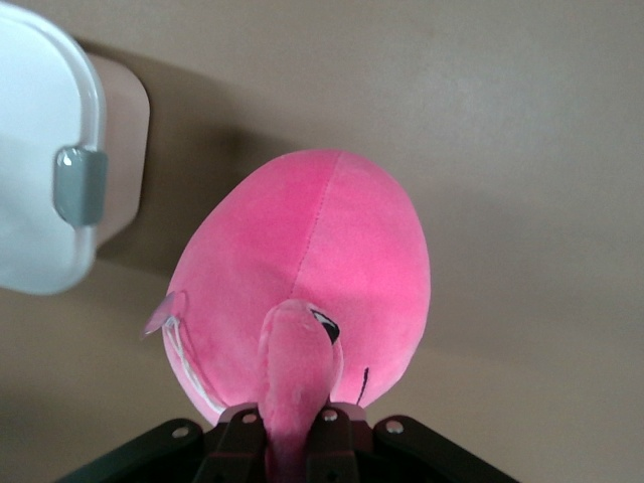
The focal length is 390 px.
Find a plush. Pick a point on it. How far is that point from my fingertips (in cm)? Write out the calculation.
Where the fingertips would meet: pixel (298, 384), depth ≈ 16.4 cm
Plush: pixel (294, 307), depth ≈ 14.9 cm
Forward = object depth - fingertip depth = 14.9 - 16.4 = -1.5 cm
Right of the fingertips ≈ -0.1 cm
Down from the fingertips ≈ -3.5 cm
Total distance = sqrt(forward^2 + right^2 + down^2) = sqrt((-1.5)^2 + (-0.1)^2 + (-3.5)^2) = 3.8 cm
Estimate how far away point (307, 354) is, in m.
0.126
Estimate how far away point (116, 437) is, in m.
0.607
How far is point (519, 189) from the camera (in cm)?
44.0
